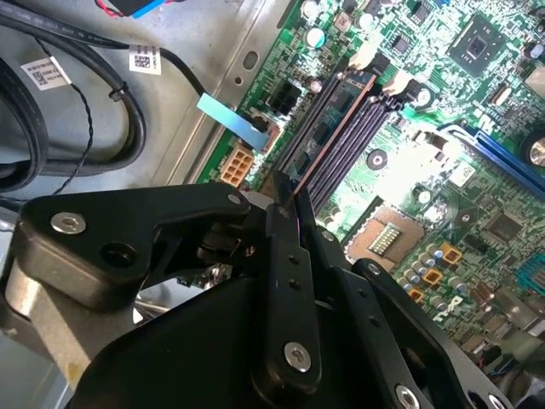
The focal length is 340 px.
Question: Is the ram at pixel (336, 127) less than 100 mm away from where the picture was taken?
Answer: no

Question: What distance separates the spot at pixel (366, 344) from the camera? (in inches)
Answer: About 2.9 in from the camera.

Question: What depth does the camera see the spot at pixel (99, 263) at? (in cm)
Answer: Depth: 6.4 cm.

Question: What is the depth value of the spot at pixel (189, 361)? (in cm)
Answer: Roughly 6.1 cm from the viewpoint.

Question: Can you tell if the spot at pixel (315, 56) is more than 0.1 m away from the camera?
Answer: yes

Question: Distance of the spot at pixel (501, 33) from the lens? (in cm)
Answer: It's roughly 16.6 cm from the lens.

